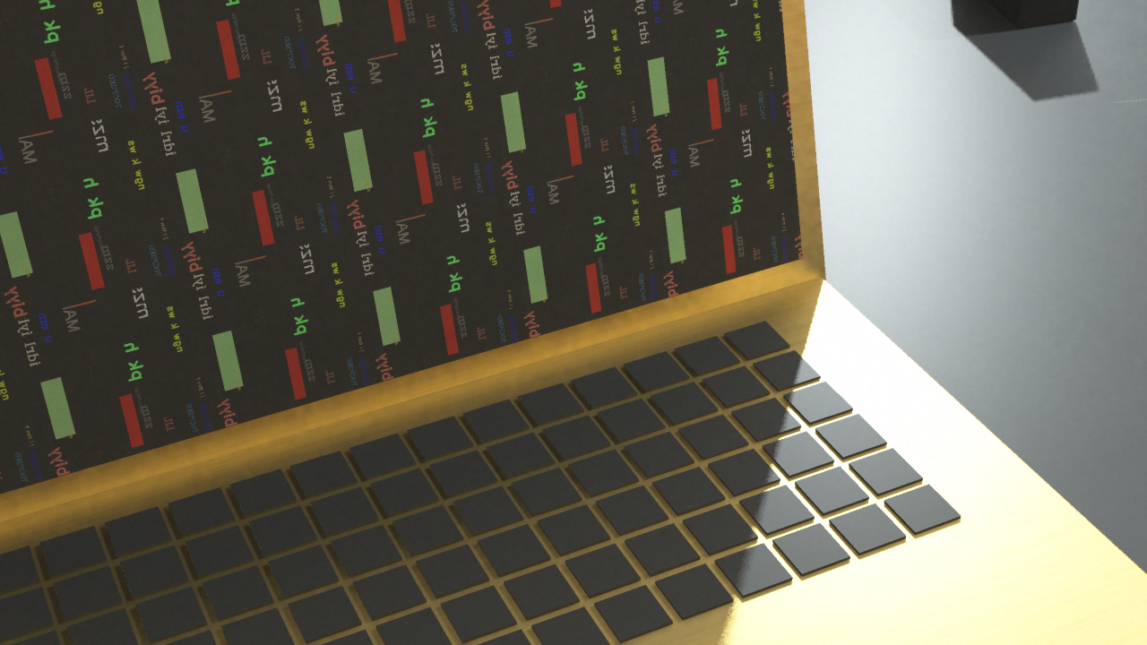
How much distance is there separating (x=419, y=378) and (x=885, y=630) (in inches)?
6.79

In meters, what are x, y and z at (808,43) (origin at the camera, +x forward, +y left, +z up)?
(0.782, -0.107, 0.127)

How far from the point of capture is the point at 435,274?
0.541m

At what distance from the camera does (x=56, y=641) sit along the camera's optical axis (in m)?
0.465

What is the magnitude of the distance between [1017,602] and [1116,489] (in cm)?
7.6

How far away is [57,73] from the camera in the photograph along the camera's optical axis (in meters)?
0.475

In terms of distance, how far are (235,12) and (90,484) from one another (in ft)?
0.485

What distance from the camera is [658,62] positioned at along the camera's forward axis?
21.70 inches

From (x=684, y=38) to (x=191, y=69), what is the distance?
159 mm

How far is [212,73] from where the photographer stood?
49.3cm

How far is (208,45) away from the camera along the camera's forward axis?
49.0 cm

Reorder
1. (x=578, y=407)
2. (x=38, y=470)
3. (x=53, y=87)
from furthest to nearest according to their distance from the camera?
(x=578, y=407)
(x=38, y=470)
(x=53, y=87)

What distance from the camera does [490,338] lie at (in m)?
0.556

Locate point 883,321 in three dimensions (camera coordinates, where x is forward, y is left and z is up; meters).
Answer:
(0.601, -0.109, 0.000)

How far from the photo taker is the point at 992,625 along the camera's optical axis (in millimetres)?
463

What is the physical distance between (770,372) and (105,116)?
222 millimetres

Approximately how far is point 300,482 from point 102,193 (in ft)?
0.339

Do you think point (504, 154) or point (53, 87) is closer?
point (53, 87)

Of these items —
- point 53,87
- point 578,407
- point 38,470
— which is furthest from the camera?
point 578,407

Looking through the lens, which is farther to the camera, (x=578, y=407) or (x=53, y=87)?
(x=578, y=407)

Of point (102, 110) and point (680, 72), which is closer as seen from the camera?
point (102, 110)

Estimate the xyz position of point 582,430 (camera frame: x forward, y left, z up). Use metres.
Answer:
(0.534, -0.003, -0.034)

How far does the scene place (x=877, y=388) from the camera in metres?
0.550
